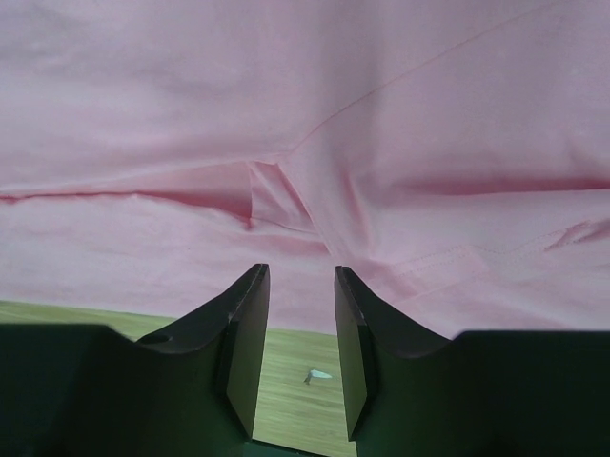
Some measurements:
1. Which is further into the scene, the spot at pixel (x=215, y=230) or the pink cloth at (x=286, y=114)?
the spot at pixel (x=215, y=230)
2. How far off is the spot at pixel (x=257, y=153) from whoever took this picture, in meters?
0.213 meters
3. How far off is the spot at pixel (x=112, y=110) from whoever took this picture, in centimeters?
22.2 centimeters
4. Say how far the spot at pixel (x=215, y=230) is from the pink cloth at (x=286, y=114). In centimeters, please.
9.0 centimeters
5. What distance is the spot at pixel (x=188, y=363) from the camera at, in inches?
2.0 inches
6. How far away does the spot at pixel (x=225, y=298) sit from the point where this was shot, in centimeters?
10.4 centimeters
